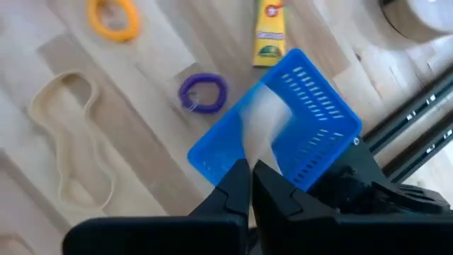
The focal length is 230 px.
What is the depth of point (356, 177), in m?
0.276
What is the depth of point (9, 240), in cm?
23.6
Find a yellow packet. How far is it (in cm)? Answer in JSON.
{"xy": [270, 32], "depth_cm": 25.9}
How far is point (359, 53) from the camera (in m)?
0.300
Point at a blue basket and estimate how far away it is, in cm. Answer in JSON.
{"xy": [320, 132], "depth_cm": 28.4}
